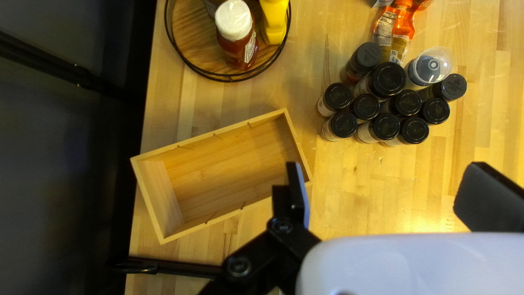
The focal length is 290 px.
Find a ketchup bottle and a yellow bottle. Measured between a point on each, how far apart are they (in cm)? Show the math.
Ketchup bottle: at (233, 17), depth ≈ 39.9 cm
Yellow bottle: at (271, 35), depth ≈ 53.1 cm
Offset in the image plane ≈ 6.6 cm
Depth offset = 53.1 - 39.9 = 13.2 cm
Total distance = √(offset in the image plane² + depth offset²) = √(6.6² + 13.2²) = 14.8 cm
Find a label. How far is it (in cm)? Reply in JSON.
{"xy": [250, 46], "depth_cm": 47.1}
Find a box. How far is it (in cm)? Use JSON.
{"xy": [206, 176], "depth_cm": 57.2}
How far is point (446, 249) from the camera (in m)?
0.08
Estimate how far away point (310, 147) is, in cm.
57.6
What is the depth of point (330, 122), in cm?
46.3
